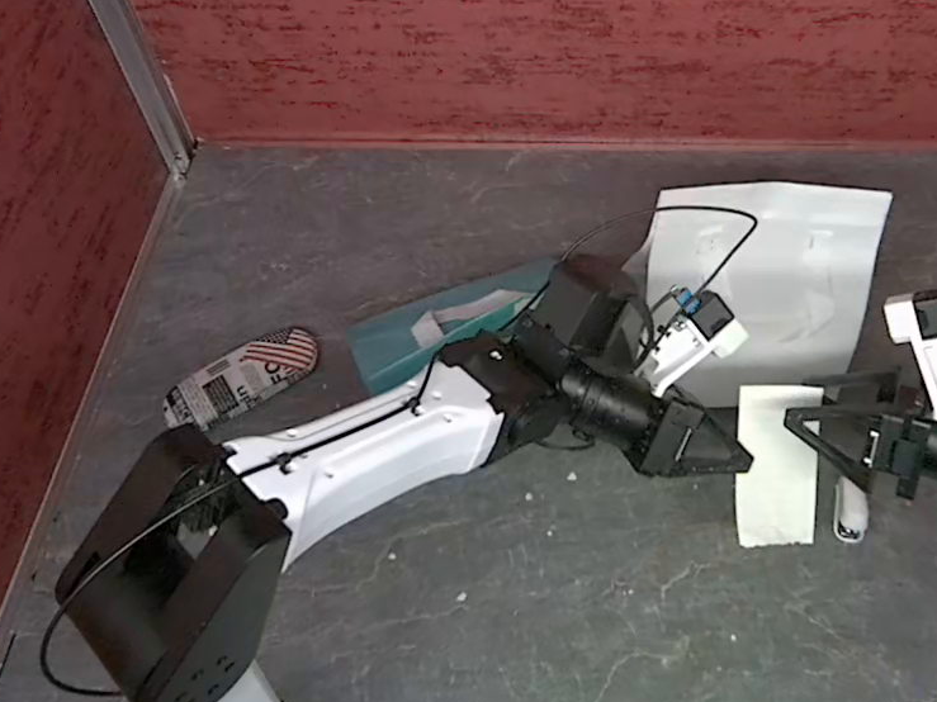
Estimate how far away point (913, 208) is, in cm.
118.9
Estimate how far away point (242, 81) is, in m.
1.190
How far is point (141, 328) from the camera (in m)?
1.057
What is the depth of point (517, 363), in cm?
64.9
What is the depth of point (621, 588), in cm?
86.9
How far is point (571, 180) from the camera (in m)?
1.199
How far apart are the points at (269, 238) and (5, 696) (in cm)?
53.5
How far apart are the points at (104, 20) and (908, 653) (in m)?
1.091
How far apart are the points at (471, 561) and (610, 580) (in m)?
0.135
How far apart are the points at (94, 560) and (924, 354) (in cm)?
54.8
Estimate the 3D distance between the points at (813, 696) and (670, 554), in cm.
17.3
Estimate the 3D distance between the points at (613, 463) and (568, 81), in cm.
49.2
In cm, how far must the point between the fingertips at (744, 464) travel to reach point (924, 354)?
17.2
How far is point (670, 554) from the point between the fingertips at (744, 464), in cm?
19.4
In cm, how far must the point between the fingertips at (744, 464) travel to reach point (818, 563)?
21.4
